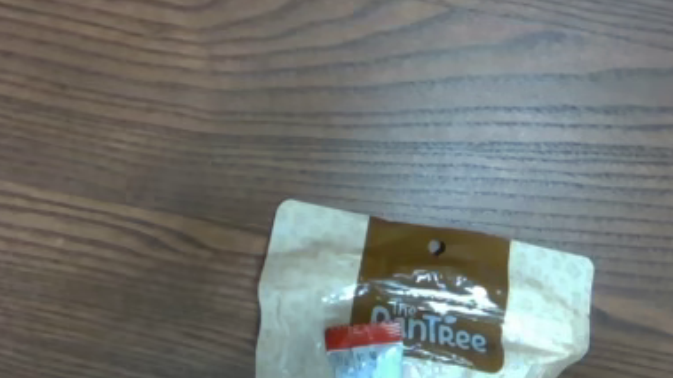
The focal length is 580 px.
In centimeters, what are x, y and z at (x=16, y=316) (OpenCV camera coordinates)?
(-15.4, 6.2, 27.8)

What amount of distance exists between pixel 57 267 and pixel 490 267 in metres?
0.207

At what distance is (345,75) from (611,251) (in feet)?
0.506

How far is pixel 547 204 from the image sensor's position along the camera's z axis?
27.5cm

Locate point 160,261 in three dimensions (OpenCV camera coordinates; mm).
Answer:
(-84, 35, 277)

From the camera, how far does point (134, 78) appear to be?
0.279 m

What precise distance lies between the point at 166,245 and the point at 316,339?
0.085 meters

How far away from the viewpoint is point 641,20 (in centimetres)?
27.6

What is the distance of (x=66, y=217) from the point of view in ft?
0.913

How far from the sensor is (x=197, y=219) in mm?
277

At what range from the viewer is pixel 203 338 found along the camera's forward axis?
277 mm

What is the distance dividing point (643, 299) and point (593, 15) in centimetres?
13.9

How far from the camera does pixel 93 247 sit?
0.912 ft

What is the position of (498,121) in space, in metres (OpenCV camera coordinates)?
(0.077, -0.032, 0.276)

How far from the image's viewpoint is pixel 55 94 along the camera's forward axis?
0.279m

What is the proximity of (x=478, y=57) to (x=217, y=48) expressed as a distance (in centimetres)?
12.3

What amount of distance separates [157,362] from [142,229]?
6.5cm

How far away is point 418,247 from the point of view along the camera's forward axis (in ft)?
0.887
